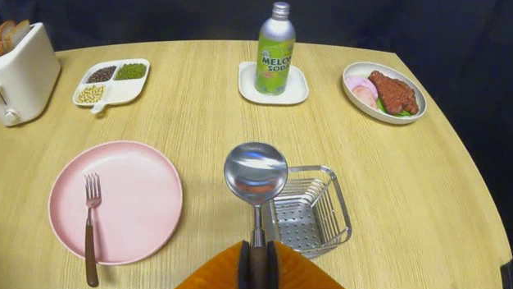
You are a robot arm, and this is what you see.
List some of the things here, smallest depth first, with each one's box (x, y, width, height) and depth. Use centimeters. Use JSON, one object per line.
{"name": "pink plate", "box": [48, 140, 134, 125], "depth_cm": 31.0}
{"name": "fork with wooden handle", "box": [84, 174, 18, 113], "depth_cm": 31.5}
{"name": "metal wire basket", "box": [267, 166, 85, 92], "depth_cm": 31.6}
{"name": "green soda bottle", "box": [255, 2, 41, 93], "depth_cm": 38.8}
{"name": "white divided dish", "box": [72, 58, 79, 56], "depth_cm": 46.1}
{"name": "brown meat", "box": [368, 71, 51, 44], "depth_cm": 47.7}
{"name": "white divided dish", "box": [238, 62, 71, 43], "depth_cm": 50.5}

